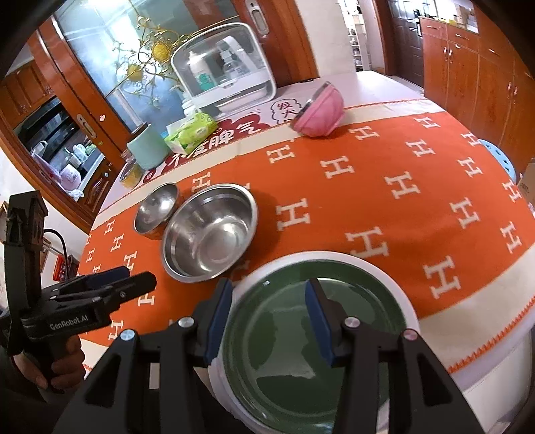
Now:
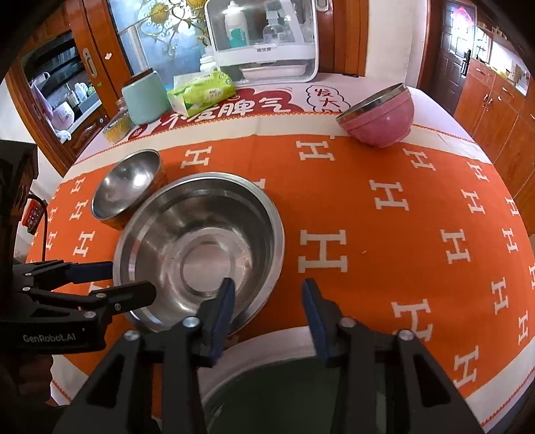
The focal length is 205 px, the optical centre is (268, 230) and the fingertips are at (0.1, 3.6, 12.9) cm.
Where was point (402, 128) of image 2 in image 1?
[333, 116]
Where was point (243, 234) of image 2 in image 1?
[239, 217]
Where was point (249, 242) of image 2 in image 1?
[244, 221]
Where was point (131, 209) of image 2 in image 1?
[164, 223]
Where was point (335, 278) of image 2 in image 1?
[302, 228]
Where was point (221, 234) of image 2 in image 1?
[227, 222]
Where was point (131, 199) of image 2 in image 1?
[163, 218]
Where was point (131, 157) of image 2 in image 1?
[155, 191]
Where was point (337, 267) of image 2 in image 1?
[303, 221]
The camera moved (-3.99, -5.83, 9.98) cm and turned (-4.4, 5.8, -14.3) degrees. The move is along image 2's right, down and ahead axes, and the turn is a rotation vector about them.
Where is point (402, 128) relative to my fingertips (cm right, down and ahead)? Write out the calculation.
Match in image 1: (333, 116)
Lens distortion: too large to triangulate
Estimated depth ≈ 19.0 cm
Right of the camera ≈ 16.7 cm
Down from the camera ≈ -12.6 cm
From the fingertips = (right, down, depth) - fingertips = (16.7, -12.6, 19.0) - (0.1, 3.6, 12.9) = (16.6, -16.2, 6.1) cm
Between the fingers? no
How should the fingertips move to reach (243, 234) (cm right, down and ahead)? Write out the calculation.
Match in image 1: (239, 217)
Lens distortion: small
Without the rotation = (239, 217) rotated by (4.4, -5.8, 14.3) degrees = (224, 191)
Parallax in y = 191 - 234 = -43 px
Pixels from centre = 191 - 230 = -39 px
Depth = (focal length × move down - pixels from centre × move ahead) / parallax = (205 × (-5.83) - (-39) × 9.98) / (-43) = (-1195.15 - (-389.22)) / (-43) = -805.93 / (-43) = 18.7 cm
Right of the camera = (x - centre x) × depth / focal length = (243 - 268) × 18.7 / 205 = -2.3 cm
Down from the camera = (y - centre y) × depth / focal length = (234 - 230) × 18.7 / 205 = 0.4 cm
From the fingertips = (right, down, depth) - fingertips = (-2.3, 0.4, 18.7) - (0.1, 3.6, 12.9) = (-2.4, -3.2, 5.8) cm
Between the fingers? no
